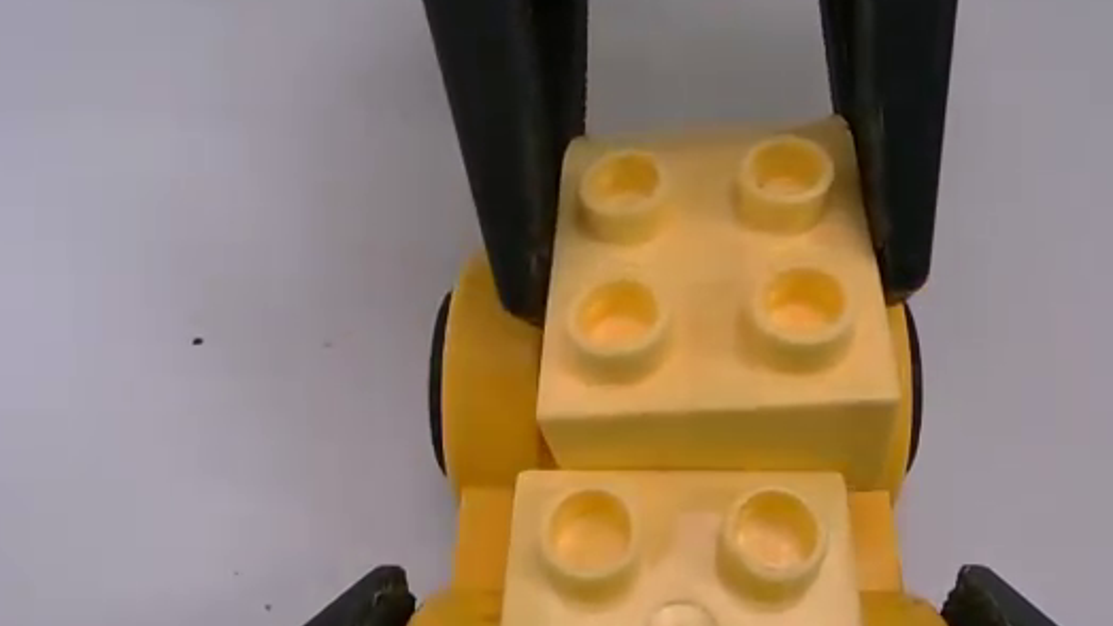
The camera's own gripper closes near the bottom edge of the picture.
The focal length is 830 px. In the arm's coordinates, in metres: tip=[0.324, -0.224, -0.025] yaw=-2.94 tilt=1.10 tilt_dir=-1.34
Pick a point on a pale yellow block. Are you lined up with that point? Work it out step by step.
Pale yellow block: pixel (686, 620)
Where the gripper would land, going straight down: (669, 618)
Offset right in the picture: about 0.003 m
Offset up in the picture: about -0.008 m
Picture right, in the arm's axes = (cos(yaw), sin(yaw)) = (cos(-2.94), sin(-2.94)) = (-0.980, -0.200)
Picture up, in the arm's axes = (-sin(yaw), cos(yaw)) = (0.200, -0.980)
Move = offset right * picture right + offset up * picture up = 0.003 * (-0.980, -0.200) + (-0.008) * (0.200, -0.980) = (-0.005, 0.007) m
Goal = tip + move = (0.324, -0.224) + (-0.005, 0.007) = (0.319, -0.217) m
Distance to move = sqrt((-0.005)^2 + 0.007^2) = 0.009 m
Lined up (within 0.02 m)? 0.009 < 0.02, so yes
